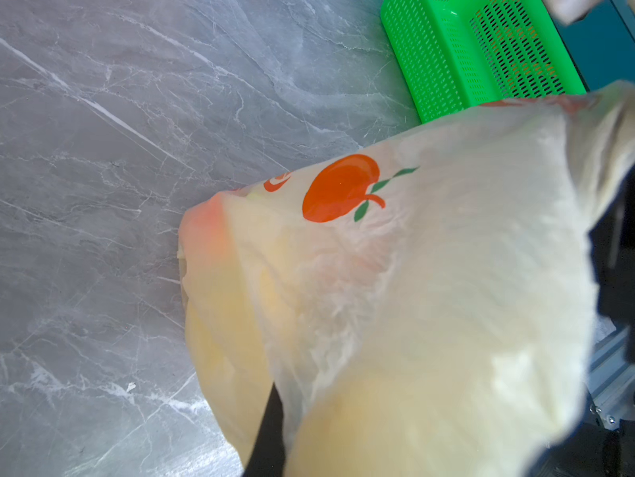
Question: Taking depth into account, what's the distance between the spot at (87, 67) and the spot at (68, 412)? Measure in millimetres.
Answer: About 319 millimetres.

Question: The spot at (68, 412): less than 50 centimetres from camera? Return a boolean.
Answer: True

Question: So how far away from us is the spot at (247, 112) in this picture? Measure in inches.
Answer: About 12.9 inches.

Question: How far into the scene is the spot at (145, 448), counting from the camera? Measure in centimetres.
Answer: About 22.0 centimetres.

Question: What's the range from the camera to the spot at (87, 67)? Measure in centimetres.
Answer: About 26.4 centimetres.

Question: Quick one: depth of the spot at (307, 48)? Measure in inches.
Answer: About 15.4 inches.

